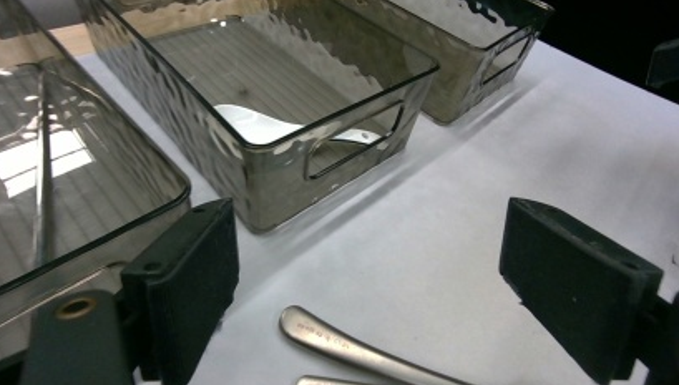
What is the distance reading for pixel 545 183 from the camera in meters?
0.298

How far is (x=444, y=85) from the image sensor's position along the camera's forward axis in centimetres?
30.7

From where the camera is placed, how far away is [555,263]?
3.09 inches

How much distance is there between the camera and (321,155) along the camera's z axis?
27.3 cm

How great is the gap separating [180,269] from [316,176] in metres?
0.156

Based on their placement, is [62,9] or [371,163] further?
[62,9]

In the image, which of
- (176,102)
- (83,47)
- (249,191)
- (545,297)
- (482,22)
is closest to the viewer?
(545,297)

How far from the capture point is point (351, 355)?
7.19 inches

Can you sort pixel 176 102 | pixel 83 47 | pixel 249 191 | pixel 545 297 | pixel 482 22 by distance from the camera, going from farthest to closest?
pixel 482 22
pixel 83 47
pixel 176 102
pixel 249 191
pixel 545 297

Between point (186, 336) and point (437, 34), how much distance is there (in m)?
0.286

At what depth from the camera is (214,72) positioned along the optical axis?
0.327m

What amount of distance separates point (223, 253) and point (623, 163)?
1.267ft

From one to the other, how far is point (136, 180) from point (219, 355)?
12.1cm

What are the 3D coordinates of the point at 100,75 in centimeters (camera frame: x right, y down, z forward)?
(-20.2, -9.9, 30.3)

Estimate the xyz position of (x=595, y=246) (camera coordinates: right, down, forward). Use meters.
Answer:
(0.051, 0.011, 0.071)

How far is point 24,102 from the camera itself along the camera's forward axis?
267 mm

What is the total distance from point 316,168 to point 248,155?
0.097 meters

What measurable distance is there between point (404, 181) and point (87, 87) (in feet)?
0.683

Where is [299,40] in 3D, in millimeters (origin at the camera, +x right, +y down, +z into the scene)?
(-38, -144, 341)

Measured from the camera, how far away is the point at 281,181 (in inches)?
7.78

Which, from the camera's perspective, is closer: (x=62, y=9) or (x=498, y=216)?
(x=498, y=216)

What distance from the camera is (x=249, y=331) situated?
189mm

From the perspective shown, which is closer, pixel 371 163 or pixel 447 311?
pixel 447 311
